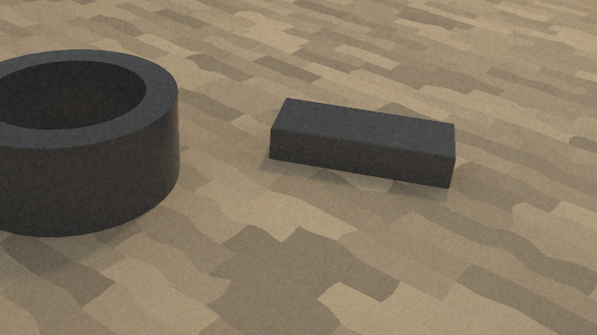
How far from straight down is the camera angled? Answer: 57 deg
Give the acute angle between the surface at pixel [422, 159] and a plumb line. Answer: 0 deg
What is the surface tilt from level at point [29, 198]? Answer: 90 deg
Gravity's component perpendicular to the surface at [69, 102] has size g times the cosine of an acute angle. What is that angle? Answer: 90 deg
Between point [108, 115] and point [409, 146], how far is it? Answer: 17.2 cm
